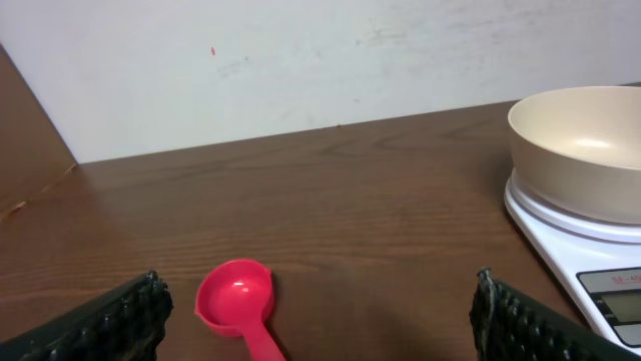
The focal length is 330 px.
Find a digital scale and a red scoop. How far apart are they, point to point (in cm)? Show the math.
Digital scale: at (588, 249), depth ≈ 26.0 cm
Red scoop: at (234, 297), depth ≈ 29.2 cm
Gap in the image plane ≈ 29.8 cm
Depth gap = 29.2 − 26.0 = 3.2 cm
Straight-line distance = √(gap in the image plane² + depth gap²) = √(29.8² + 3.2²) = 30.0 cm
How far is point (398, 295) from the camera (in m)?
0.278
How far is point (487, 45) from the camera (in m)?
0.532
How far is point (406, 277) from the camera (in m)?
0.293
